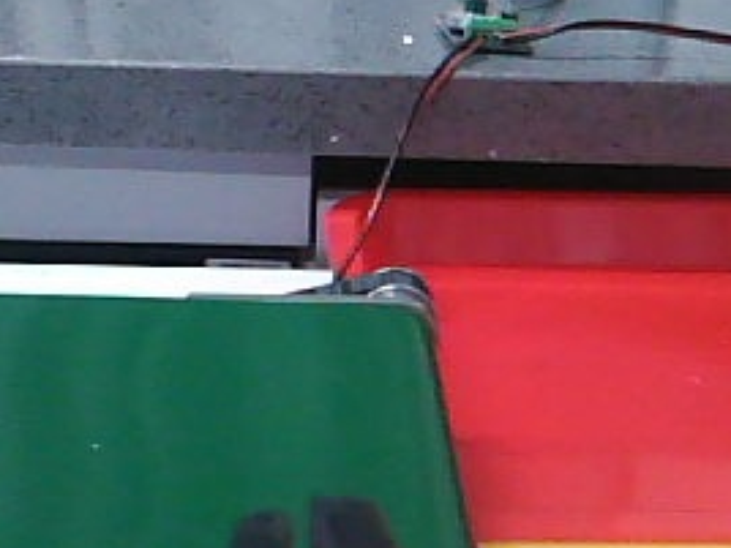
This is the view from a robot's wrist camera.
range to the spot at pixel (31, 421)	35 centimeters
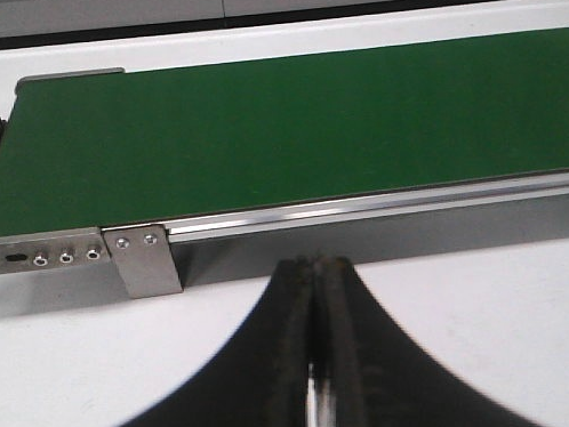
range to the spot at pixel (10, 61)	55 centimeters
